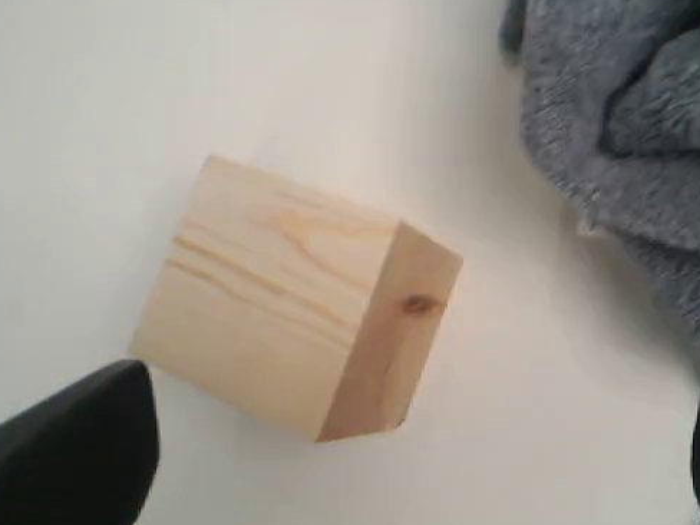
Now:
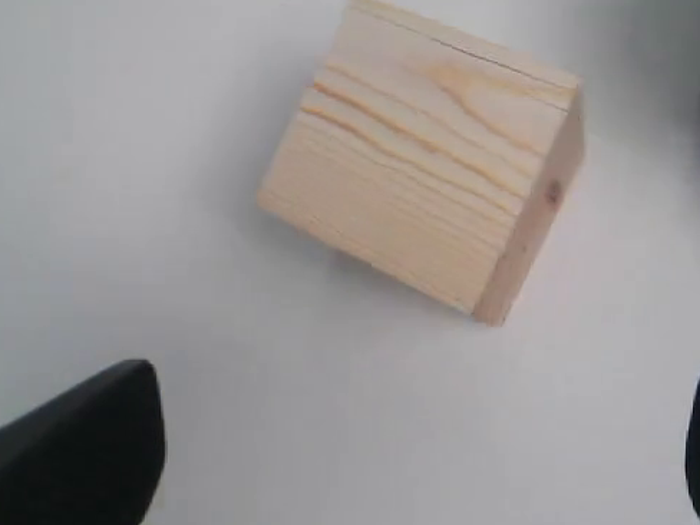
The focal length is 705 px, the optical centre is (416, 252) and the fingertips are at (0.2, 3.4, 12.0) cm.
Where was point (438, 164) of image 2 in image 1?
[283, 304]
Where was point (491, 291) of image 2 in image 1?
[342, 415]
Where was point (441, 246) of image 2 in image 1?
[287, 379]
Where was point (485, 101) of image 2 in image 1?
[321, 244]
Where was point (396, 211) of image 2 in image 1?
[249, 350]
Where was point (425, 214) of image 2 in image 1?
[273, 351]
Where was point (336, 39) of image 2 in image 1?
[193, 198]
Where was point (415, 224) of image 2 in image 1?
[265, 361]
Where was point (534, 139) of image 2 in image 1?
[363, 275]
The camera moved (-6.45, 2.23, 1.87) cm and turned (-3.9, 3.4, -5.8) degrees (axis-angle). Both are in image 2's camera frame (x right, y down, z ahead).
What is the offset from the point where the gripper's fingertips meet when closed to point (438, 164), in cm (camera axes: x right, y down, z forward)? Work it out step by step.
Same point in image 1: (283, 304)
Lens distortion: small
With the camera's turn undone = (283, 304) rotated by (3.9, -3.4, 5.8) degrees = (237, 240)
Disparity in x = 237 - 438 = -201 px
Pixels from centre = 237 - 416 = -179 px
Depth = (focal length × move right - pixels from centre × move ahead) / disparity = (705 × (-6.45) - (-179) × 1.87) / (-201) = (-4547.25 - (-334.73)) / (-201) = -4212.52 / (-201) = 21.0 cm
Right of the camera = (x - centre x) × depth / focal length = (438 - 416) × 21.0 / 705 = 0.7 cm
Down from the camera = (y - centre y) × depth / focal length = (164 - 252) × 21.0 / 705 = -2.6 cm
From the fingertips = (right, down, depth) - fingertips = (0.7, -2.6, 21.0) - (0.2, 3.4, 12.0) = (0.5, -6.0, 9.0) cm
Between the fingers? no
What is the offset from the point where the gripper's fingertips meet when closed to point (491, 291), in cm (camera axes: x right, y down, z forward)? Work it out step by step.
Same point in image 1: (342, 415)
Lens distortion: small
With the camera's turn undone = (342, 415) rotated by (3.9, -3.4, 5.8) degrees = (287, 356)
Disparity in x = 287 - 491 = -204 px
Pixels from centre = 287 - 416 = -129 px
Depth = (focal length × move right - pixels from centre × move ahead) / disparity = (705 × (-6.45) - (-129) × 1.87) / (-204) = (-4547.25 - (-241.23)) / (-204) = -4306.02 / (-204) = 21.1 cm
Right of the camera = (x - centre x) × depth / focal length = (491 - 416) × 21.1 / 705 = 2.2 cm
Down from the camera = (y - centre y) × depth / focal length = (291 - 252) × 21.1 / 705 = 1.2 cm
From the fingertips = (right, down, depth) - fingertips = (2.2, 1.2, 21.1) - (0.2, 3.4, 12.0) = (2.0, -2.2, 9.1) cm
Between the fingers? no
